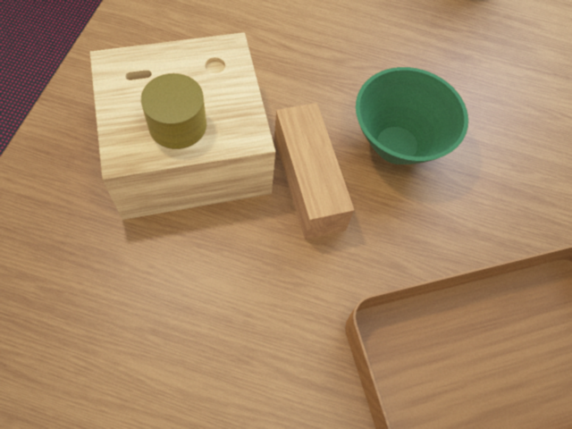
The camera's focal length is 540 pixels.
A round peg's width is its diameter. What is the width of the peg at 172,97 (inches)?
Around 1.8 inches
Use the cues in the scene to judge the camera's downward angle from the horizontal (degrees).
Around 64 degrees
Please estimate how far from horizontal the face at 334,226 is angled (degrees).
Around 90 degrees
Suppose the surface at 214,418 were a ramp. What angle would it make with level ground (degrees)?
Around 0 degrees
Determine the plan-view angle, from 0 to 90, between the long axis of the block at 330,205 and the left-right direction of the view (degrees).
Around 75 degrees
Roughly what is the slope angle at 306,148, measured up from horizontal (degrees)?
Around 0 degrees
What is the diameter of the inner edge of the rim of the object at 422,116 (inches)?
Around 3.7 inches
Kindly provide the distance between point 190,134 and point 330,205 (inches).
Around 5.0 inches
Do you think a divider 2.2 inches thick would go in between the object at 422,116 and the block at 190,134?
Yes
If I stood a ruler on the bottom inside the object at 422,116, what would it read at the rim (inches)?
Around 2.0 inches
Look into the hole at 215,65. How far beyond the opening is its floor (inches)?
Around 0.2 inches
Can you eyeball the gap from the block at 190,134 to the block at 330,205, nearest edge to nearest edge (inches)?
Around 0.6 inches
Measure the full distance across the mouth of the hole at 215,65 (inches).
Around 0.7 inches
